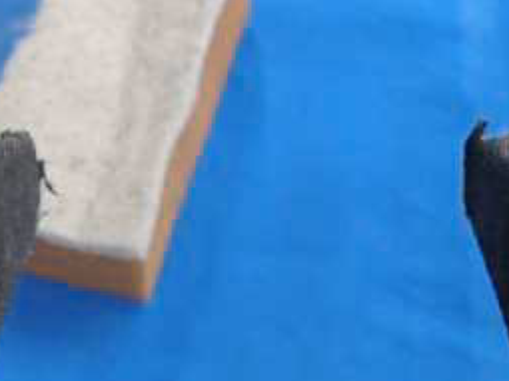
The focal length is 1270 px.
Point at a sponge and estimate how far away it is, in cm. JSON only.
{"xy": [114, 74], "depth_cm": 34.8}
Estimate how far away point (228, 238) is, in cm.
35.3
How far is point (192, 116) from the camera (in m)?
0.350
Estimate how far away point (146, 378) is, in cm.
32.9
